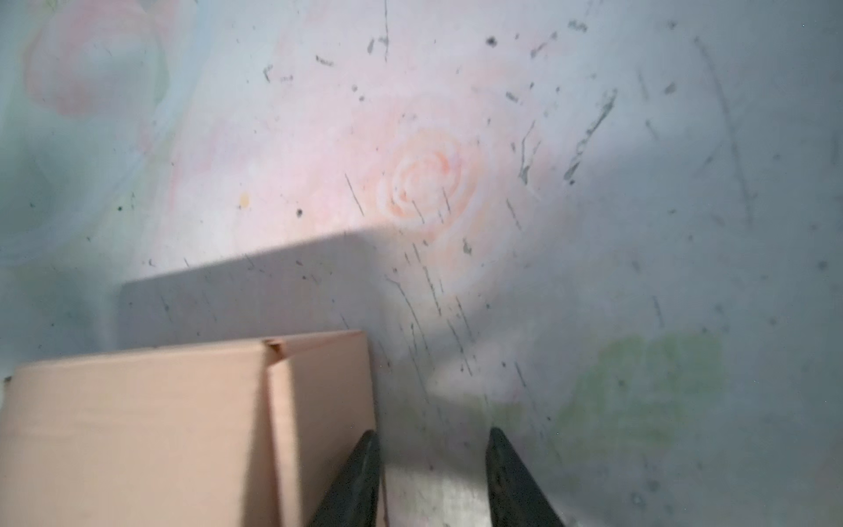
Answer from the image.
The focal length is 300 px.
is the box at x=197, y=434 on the gripper's right side
Answer: No.
What's the camera's distance to the box in inches? Round it. Don't use digits.
Answer: Three inches.
